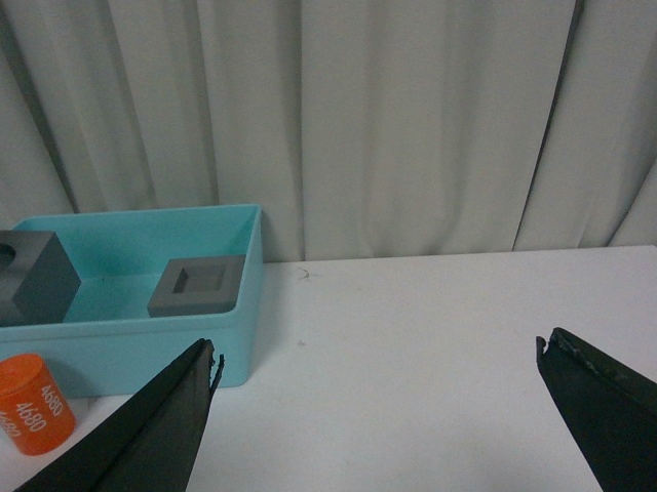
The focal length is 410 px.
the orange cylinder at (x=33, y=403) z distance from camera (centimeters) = 33.2
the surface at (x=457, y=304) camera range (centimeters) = 52.4
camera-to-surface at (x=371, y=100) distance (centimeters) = 48.4
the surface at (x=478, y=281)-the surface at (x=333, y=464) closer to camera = surface at (x=333, y=464)
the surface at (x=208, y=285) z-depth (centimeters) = 44.4
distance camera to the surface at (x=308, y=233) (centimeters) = 59.1
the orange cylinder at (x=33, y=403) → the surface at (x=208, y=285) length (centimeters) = 18.1
